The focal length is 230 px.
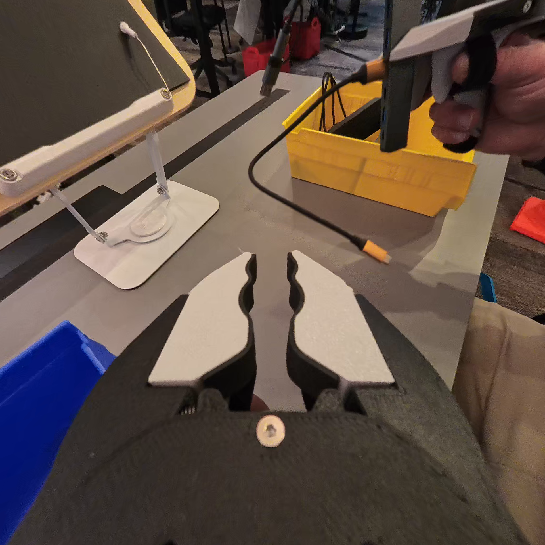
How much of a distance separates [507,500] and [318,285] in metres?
0.300

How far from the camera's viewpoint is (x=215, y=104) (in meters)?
0.674

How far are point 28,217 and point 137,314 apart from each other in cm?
36.1

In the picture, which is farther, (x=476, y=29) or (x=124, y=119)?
(x=124, y=119)

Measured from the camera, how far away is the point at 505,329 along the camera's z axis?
30.5cm

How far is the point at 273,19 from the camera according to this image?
8.229 feet

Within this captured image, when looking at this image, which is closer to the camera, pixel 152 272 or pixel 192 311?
pixel 192 311

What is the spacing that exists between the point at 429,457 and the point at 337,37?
4606mm

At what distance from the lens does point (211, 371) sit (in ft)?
0.212

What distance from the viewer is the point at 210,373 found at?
6.4cm

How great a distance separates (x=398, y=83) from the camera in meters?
0.205

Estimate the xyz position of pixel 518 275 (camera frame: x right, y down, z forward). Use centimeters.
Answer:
(114.3, 1.4, 106.1)

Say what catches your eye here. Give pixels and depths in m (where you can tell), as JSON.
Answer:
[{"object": "black cable", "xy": [265, 188]}, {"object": "grey table", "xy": [224, 165], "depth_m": 0.504}, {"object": "tilted dark board", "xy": [73, 73], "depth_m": 0.251}, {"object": "dark hub", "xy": [395, 103], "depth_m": 0.213}, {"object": "yellow bin", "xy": [377, 174], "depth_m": 0.362}, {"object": "white stand", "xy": [147, 236], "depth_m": 0.392}]

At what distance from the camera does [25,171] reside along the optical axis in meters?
0.212

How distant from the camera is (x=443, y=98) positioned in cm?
21.6

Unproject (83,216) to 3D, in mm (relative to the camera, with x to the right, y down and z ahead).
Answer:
(-365, -108, 442)

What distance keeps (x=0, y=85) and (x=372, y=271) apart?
0.458 m

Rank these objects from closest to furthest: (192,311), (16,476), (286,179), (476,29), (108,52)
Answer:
(192,311)
(476,29)
(16,476)
(108,52)
(286,179)
